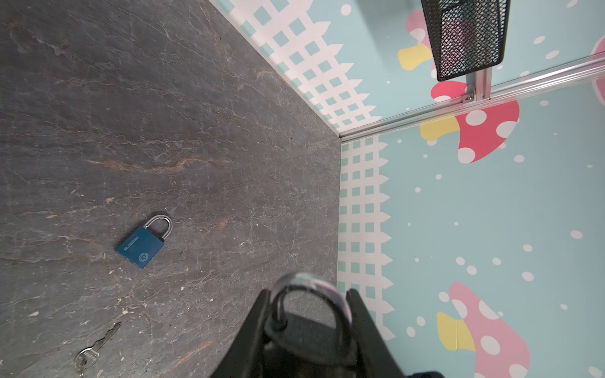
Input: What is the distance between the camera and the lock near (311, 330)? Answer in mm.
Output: 79 mm.
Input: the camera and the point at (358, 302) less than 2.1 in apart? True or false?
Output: False.
